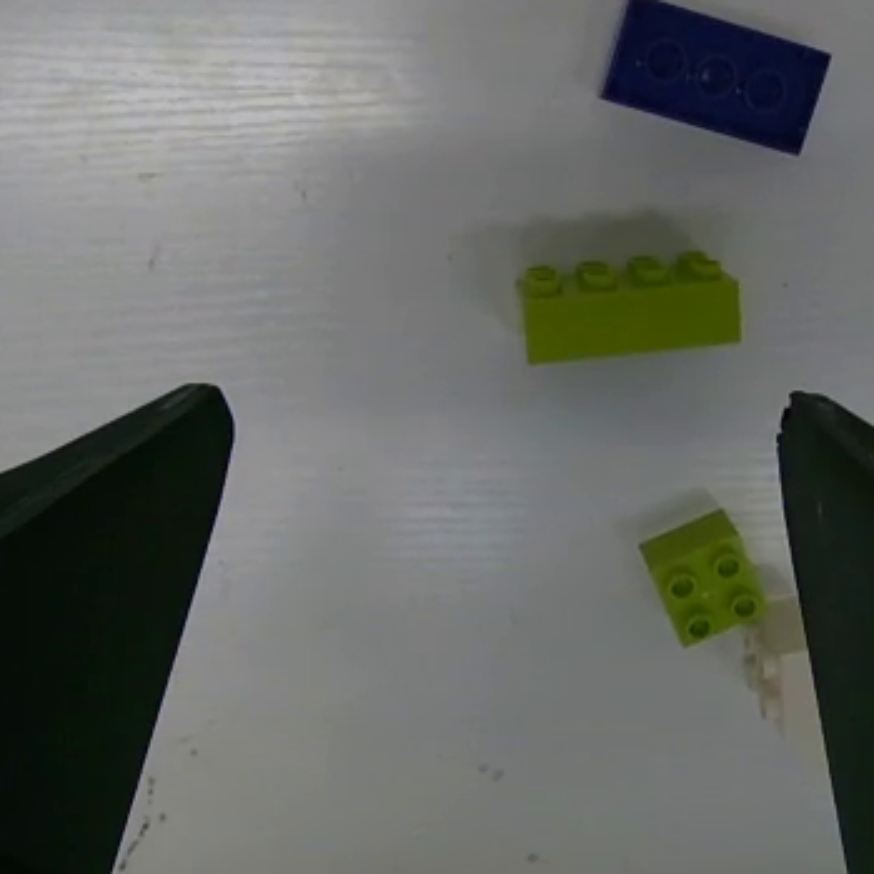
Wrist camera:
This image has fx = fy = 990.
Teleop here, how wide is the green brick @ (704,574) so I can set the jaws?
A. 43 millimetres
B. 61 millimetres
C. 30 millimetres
C. 30 millimetres
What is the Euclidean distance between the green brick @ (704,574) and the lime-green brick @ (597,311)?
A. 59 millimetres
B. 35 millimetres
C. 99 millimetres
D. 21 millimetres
C. 99 millimetres
